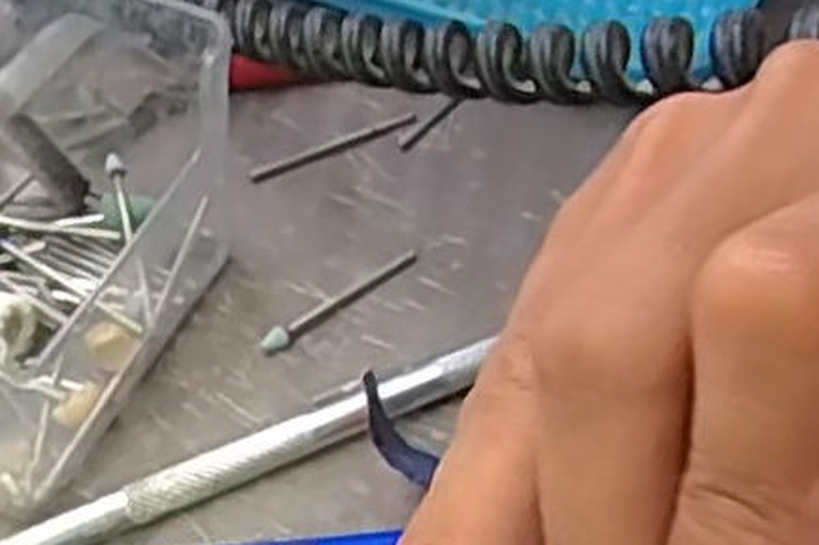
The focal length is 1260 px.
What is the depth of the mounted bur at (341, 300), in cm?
27.8
